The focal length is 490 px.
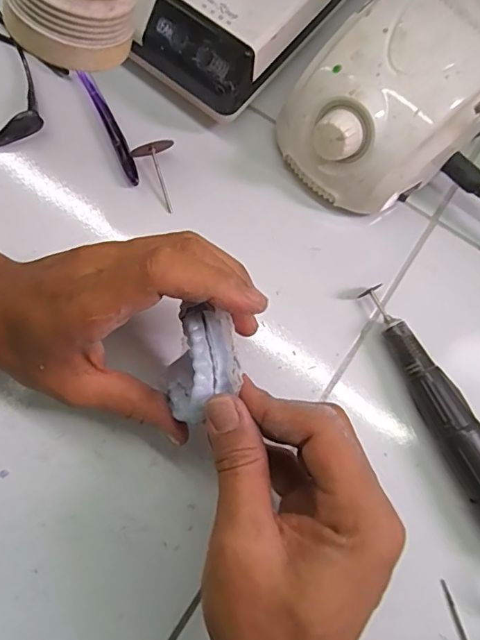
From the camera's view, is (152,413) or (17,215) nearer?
(152,413)

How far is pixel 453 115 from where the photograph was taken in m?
0.29

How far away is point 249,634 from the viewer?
19.8 cm

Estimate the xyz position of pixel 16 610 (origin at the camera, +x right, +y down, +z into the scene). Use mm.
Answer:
(-126, 162, 282)

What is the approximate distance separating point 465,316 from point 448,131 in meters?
0.12

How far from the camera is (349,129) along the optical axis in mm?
281

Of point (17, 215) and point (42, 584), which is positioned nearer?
point (42, 584)

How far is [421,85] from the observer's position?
0.28 metres

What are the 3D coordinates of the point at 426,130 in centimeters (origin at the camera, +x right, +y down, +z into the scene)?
(10.9, -11.2, 28.5)

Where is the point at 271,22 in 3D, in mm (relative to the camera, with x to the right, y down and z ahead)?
(19, -183, 290)

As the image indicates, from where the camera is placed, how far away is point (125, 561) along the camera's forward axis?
29.1 cm

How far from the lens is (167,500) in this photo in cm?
29.9

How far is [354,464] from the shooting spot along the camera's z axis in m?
0.21

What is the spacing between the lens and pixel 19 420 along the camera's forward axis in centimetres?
30.1

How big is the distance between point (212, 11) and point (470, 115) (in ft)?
0.56

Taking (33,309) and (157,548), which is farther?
(157,548)

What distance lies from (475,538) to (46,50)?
0.35 metres

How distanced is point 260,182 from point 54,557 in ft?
0.88

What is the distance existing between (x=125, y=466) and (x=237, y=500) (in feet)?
0.37

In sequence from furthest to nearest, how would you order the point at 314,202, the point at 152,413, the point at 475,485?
the point at 314,202, the point at 475,485, the point at 152,413

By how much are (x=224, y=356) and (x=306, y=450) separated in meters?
0.06

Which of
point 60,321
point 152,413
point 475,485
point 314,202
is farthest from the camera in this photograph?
point 314,202

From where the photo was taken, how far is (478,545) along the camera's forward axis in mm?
303
